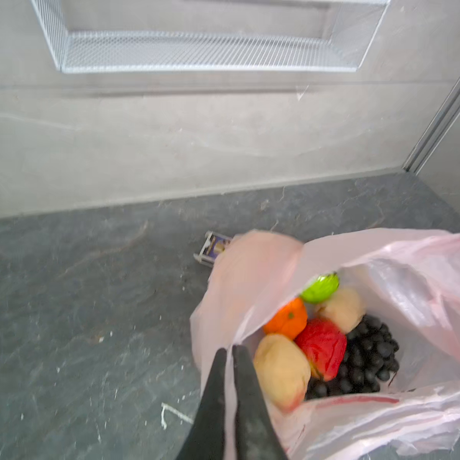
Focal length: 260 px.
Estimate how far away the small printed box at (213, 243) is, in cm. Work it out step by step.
Actual size: about 6.6 cm
Opposite edges: (202, 264), (220, 233)
Size in pixels = sqrt((220 - 202)^2 + (264 - 233)^2) = 36 px
Distance = focal length * actual size / size in pixels = 260 * 6.6 / 36 = 47.7 cm
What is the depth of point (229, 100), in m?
0.505
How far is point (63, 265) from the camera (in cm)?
45.5
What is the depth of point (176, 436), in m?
0.318
